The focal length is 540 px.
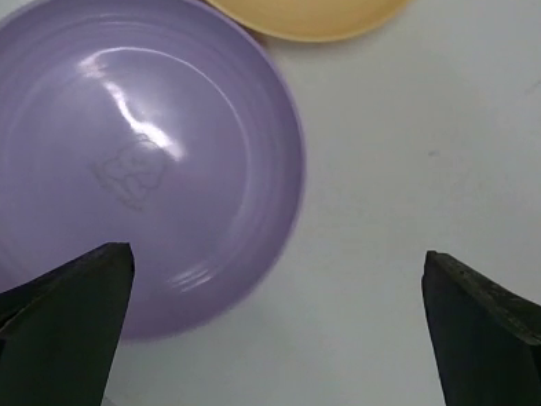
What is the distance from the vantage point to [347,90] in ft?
1.178

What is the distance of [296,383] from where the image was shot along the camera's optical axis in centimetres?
37.3

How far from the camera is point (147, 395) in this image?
34.5 centimetres

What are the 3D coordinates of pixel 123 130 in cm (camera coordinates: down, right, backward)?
(-4.3, -8.5, -31.9)

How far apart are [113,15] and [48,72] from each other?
0.155 feet

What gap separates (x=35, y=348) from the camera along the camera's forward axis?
0.324 feet

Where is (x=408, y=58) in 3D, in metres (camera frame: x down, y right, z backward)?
(-0.100, 0.095, -0.369)

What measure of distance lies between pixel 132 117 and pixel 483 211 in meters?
0.261

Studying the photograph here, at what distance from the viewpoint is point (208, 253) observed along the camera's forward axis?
0.342m

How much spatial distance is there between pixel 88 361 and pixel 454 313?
0.082m

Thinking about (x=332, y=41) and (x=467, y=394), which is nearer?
(x=467, y=394)

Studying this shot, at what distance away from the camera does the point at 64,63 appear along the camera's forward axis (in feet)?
0.996

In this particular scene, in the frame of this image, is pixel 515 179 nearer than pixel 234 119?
No

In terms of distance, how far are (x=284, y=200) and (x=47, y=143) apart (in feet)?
0.469

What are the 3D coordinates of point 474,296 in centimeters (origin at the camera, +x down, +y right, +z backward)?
(1.8, 4.0, -10.4)

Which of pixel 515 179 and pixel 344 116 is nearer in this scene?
pixel 344 116

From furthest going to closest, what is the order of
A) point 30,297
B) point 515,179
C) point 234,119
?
point 515,179 > point 234,119 > point 30,297

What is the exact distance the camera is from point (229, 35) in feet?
1.030

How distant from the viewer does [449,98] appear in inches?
15.04

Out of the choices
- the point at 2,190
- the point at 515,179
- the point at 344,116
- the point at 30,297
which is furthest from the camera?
the point at 515,179

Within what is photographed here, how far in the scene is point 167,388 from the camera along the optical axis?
0.348 metres

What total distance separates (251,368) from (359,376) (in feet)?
0.269
